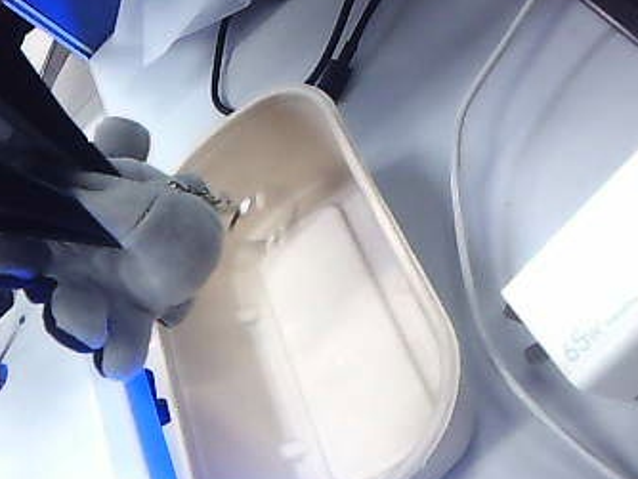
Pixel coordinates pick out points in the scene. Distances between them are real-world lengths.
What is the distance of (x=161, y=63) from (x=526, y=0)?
0.240m

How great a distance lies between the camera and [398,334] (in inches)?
13.27

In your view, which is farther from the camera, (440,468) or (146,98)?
(146,98)

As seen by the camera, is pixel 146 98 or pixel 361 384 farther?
pixel 146 98

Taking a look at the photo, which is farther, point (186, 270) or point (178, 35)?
point (178, 35)

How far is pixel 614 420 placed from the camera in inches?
11.00

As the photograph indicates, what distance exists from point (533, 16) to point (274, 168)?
4.88 inches

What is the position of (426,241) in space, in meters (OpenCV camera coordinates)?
(0.042, 0.001, 0.350)

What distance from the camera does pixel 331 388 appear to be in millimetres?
347

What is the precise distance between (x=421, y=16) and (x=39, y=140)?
22.4 centimetres

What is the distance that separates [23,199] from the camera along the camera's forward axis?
8.86 inches

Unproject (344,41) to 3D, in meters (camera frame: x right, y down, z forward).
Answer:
(0.012, -0.097, 0.430)

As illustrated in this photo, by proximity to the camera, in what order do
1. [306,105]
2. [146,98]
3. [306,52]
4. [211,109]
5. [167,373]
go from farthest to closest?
1. [146,98]
2. [211,109]
3. [306,52]
4. [306,105]
5. [167,373]

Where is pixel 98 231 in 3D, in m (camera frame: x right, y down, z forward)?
(-0.063, -0.002, 0.243)

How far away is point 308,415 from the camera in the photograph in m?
0.348

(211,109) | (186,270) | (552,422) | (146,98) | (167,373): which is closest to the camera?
(186,270)

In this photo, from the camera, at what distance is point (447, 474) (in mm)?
304

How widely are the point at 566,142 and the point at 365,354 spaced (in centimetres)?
10.8

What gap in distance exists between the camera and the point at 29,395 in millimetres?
479

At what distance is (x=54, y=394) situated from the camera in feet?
1.526

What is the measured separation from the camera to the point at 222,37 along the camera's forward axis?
0.484 m

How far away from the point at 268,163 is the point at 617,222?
0.171m

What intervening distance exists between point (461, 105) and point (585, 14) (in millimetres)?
60
